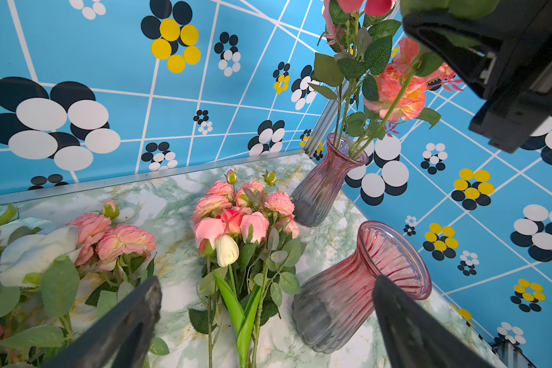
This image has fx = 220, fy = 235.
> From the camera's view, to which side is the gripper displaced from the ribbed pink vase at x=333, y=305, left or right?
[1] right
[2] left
[2]
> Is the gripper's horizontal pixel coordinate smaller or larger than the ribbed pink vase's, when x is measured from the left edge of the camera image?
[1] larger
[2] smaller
[2]
